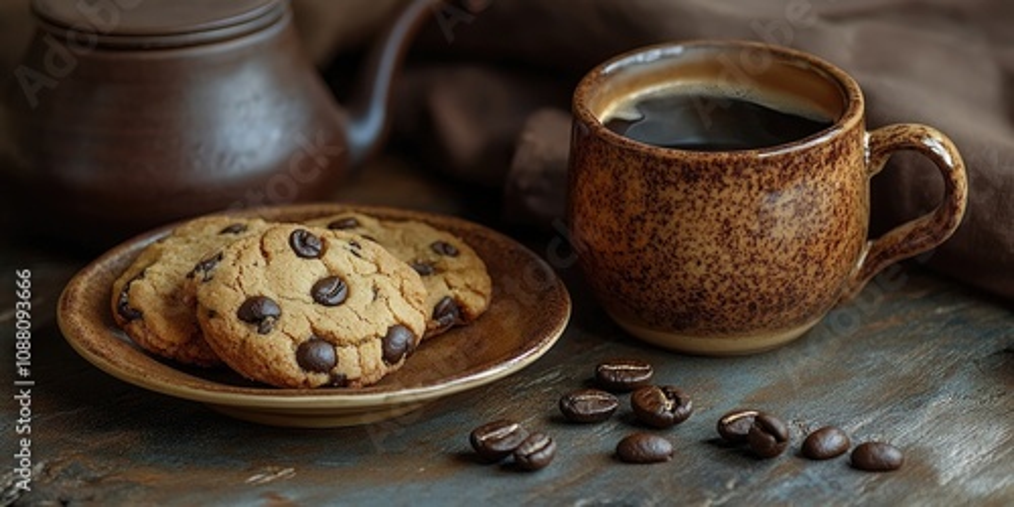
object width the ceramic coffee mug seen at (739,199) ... 11.8 cm
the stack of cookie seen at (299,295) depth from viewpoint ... 61.5 cm
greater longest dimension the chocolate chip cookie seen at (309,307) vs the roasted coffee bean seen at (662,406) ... the chocolate chip cookie
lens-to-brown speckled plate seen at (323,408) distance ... 59.5 cm
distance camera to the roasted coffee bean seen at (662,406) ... 62.2 cm
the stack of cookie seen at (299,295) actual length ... 10.9 cm
